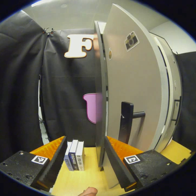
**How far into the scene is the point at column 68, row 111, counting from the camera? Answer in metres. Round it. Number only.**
0.66

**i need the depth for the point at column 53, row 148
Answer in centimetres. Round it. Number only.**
9

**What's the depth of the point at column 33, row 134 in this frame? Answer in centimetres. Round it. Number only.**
46

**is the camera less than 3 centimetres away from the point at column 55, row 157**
no

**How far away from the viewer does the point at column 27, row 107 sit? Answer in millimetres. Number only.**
450

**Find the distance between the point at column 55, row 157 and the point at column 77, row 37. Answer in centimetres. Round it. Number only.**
88

